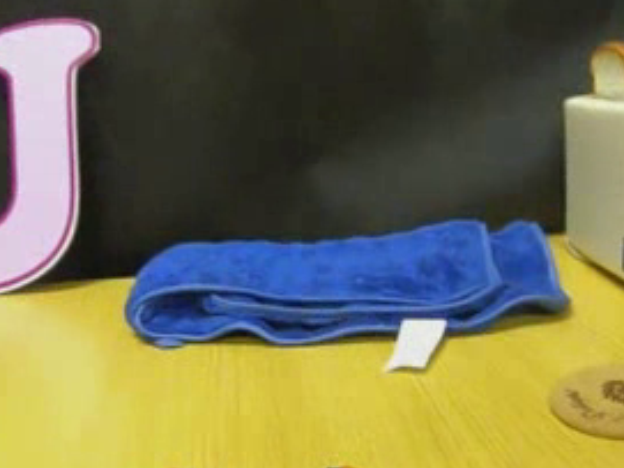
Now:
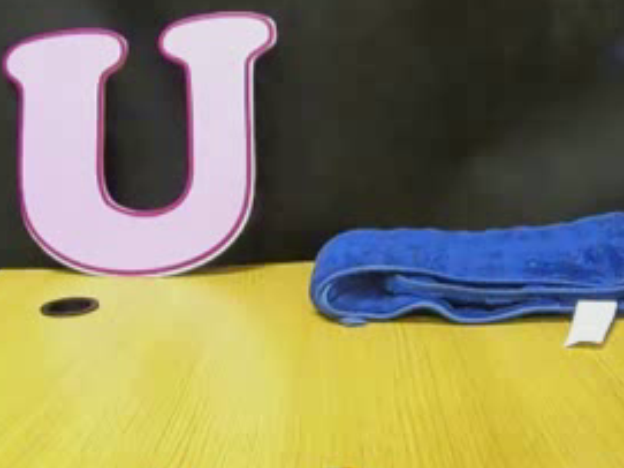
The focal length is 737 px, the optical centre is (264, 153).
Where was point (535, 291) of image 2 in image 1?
[357, 310]
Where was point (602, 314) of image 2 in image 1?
[428, 334]
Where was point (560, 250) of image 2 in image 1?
[393, 262]
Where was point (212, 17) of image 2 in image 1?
[35, 24]
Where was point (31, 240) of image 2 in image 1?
out of view
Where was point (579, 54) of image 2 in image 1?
[416, 54]
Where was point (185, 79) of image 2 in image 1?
[8, 89]
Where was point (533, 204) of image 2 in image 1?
[371, 211]
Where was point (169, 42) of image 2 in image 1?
out of view
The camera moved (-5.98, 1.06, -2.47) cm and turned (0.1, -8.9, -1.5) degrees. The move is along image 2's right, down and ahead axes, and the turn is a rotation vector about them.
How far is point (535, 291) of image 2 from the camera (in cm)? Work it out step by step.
Match in image 1: (357, 310)
Lens distortion: too large to triangulate
Depth by eye ≈ 50.9 cm
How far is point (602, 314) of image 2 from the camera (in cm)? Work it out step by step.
Match in image 1: (428, 334)
Lens distortion: too large to triangulate
Depth by eye ≈ 46.0 cm
